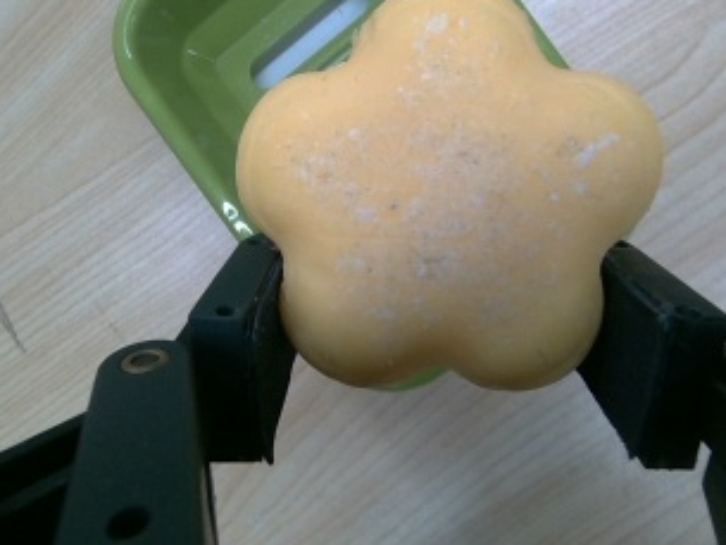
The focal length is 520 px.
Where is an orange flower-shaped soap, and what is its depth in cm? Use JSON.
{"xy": [451, 163], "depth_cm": 7.4}
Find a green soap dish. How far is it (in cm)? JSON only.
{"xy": [220, 32], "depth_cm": 14.9}
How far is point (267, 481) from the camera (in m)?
0.180
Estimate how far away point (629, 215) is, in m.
0.078
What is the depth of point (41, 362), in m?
0.186
